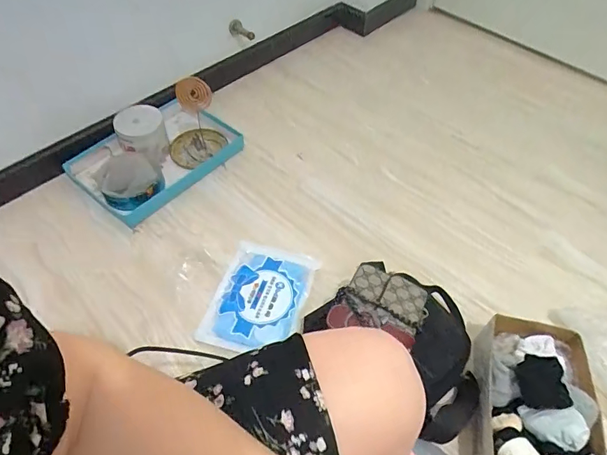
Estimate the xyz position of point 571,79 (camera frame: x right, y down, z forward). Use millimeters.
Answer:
(738, -408, 1176)

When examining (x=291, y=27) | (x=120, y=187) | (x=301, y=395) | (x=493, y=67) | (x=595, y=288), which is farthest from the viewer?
(x=291, y=27)

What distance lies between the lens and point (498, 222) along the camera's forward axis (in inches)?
36.76

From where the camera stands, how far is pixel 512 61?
1.172m

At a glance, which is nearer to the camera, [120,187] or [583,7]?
[120,187]

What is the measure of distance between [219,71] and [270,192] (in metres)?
0.572

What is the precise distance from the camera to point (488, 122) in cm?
118.5

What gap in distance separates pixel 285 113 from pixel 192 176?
0.954 feet

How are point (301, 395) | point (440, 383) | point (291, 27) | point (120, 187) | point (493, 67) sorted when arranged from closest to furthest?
point (301, 395)
point (440, 383)
point (120, 187)
point (493, 67)
point (291, 27)

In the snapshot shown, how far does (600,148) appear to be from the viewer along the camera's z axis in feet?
3.771

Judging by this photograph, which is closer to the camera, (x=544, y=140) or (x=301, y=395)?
(x=301, y=395)

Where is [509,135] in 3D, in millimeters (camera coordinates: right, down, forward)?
(577, -258, 1195)

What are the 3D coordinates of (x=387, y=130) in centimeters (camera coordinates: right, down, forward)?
(23.2, -26.9, 118.4)

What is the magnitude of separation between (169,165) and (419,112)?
68.5 centimetres

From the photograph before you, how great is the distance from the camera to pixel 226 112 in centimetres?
105.5

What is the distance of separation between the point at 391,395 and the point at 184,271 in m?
0.637

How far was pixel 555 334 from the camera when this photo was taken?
0.678 m

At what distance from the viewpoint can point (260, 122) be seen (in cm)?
109.2

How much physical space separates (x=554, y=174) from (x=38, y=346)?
1.292 metres

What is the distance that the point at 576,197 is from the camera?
3.748 feet

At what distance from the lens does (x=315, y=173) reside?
3.325ft

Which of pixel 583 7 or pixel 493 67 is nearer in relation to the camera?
pixel 493 67

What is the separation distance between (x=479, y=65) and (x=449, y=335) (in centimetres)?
79.9
